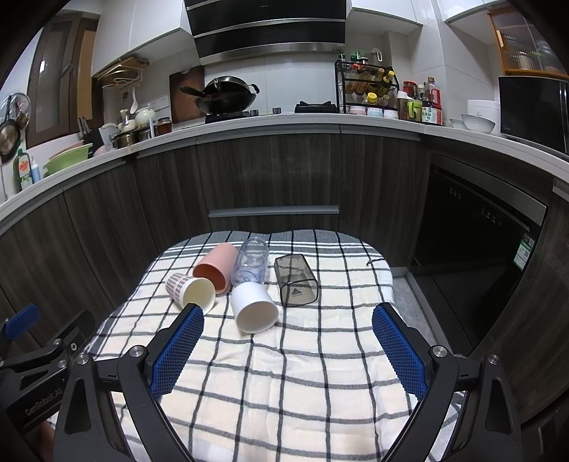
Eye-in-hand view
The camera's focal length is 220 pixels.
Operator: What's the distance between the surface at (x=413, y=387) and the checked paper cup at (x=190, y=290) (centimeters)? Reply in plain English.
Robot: Straight-line distance, the surface at (x=413, y=387) to the checked paper cup at (x=190, y=290): 35.1 cm.
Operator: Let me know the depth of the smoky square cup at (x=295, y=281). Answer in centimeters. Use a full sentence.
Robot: Measured from the camera, the smoky square cup at (x=295, y=281) is 37.5 cm away.
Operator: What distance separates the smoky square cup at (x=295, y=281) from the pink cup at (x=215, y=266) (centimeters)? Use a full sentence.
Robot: A string stretched from the smoky square cup at (x=295, y=281) to the pink cup at (x=215, y=266) would measure 14.7 cm.
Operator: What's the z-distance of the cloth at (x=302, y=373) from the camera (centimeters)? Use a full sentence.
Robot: From where the picture was taken, the cloth at (x=302, y=373) is about 26.3 cm away.
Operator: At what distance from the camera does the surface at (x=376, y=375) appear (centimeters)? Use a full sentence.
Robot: The camera is separated from the surface at (x=376, y=375) by 24.5 cm.
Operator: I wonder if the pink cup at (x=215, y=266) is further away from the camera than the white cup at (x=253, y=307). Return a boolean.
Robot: true
